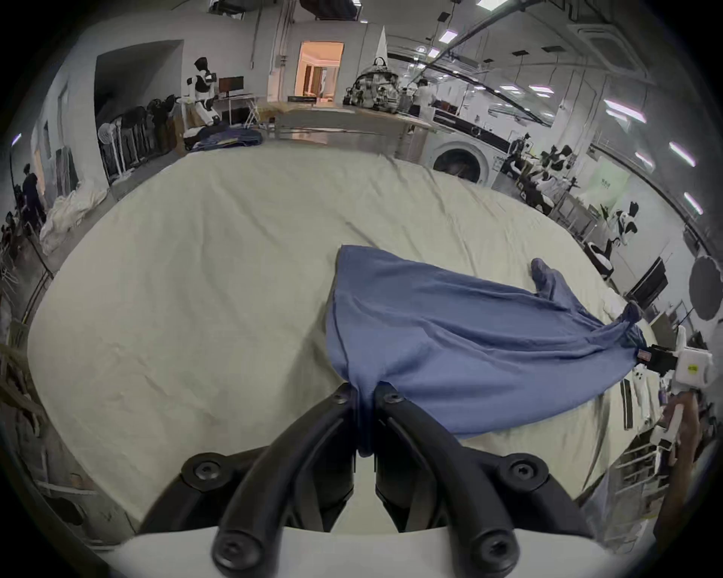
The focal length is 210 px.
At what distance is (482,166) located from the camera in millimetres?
1180

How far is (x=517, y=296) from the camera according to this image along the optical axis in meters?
0.286

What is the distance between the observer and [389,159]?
75.6cm

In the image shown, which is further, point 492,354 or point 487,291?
point 487,291

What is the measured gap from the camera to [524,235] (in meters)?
0.572

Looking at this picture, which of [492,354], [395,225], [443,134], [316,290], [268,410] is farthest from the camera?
[443,134]

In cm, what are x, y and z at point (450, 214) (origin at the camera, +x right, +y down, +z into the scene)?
(23.5, -19.8, 51.6)

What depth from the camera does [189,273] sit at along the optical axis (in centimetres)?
24.6

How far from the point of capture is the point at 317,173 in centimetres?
51.7

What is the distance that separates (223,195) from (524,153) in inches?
294.71

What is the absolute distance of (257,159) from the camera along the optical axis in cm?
52.8

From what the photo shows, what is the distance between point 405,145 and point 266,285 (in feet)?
4.446

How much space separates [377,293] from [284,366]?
14.5 centimetres

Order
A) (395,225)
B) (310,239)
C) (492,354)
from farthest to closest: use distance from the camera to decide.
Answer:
(395,225), (310,239), (492,354)

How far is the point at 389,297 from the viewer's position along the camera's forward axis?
281 millimetres

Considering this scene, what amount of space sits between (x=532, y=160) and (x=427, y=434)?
25.009 ft

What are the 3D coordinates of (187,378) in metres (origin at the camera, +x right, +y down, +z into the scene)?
(-0.188, 0.097, 0.169)

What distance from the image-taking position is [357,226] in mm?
385

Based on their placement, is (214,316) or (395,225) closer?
(214,316)

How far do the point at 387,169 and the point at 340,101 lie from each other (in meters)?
0.810

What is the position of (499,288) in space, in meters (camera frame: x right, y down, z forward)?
(0.216, -0.001, 0.294)

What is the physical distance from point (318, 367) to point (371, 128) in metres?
1.102
